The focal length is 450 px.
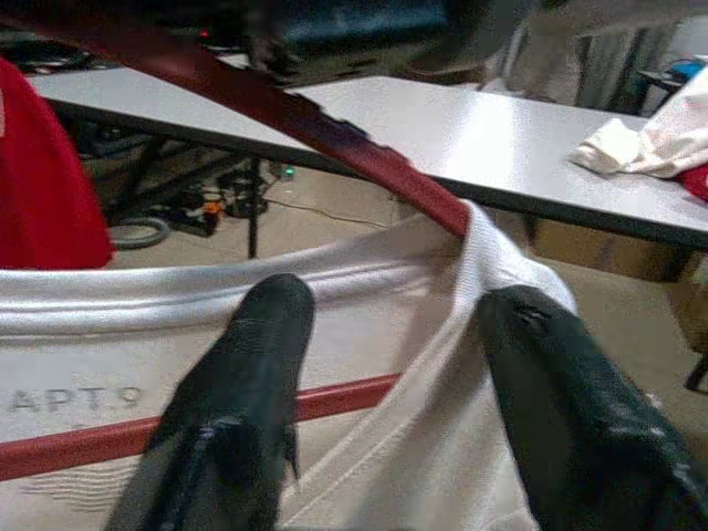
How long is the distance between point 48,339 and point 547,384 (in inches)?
4.55

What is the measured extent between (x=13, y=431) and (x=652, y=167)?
0.690 metres

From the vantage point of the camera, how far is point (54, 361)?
0.365ft

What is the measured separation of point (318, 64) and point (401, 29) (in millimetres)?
14

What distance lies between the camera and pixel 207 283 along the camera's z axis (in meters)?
0.117

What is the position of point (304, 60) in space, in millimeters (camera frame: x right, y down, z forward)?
(-8, -32, 69)

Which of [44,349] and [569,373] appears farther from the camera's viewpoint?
[44,349]

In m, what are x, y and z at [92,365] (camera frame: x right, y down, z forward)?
(-0.067, 0.025, 0.112)

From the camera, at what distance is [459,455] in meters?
0.105

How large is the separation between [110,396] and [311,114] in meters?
0.084

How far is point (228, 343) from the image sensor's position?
70mm

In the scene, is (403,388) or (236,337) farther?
(403,388)

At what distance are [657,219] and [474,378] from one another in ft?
1.563

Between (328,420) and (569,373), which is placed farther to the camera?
(328,420)

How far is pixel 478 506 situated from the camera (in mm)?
106

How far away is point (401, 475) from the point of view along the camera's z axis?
10.7 centimetres

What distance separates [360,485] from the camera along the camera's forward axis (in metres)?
0.108

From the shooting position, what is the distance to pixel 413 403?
0.103 meters

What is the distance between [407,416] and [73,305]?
88mm

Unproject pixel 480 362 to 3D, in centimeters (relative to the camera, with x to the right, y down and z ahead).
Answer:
(2.8, 2.2, 10.2)

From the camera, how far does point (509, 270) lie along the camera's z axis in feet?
0.347
